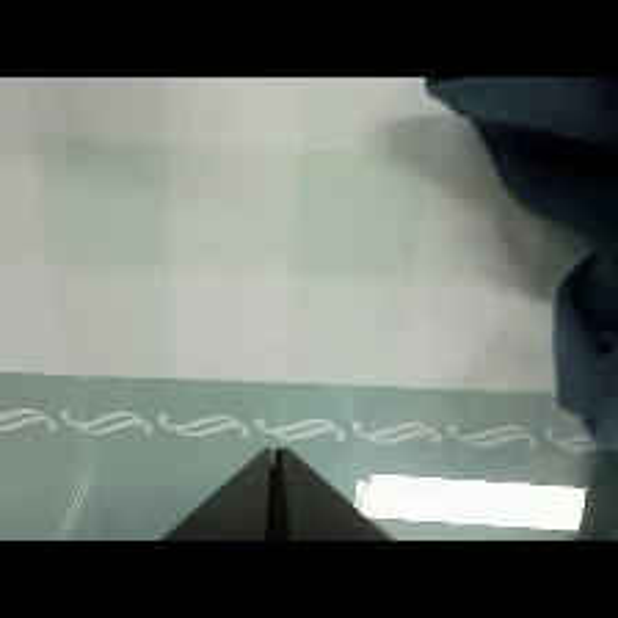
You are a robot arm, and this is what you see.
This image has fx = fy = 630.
1. i need the depth for the surface at (357, 177)
A. 0.098m B. 0.206m C. 0.022m D. 0.047m
B
2. Looking at this photo, is the surface at (285, 233) farther from the camera than the surface at (161, 440)?
A. No B. Yes
A
3. Guess how far the surface at (81, 291) is from the lens.
A. 0.222m B. 0.135m
A
4. Measure the straight-line distance from the surface at (357, 177) to the surface at (572, 329).
A. 0.151m B. 0.093m C. 0.245m D. 0.057m
B
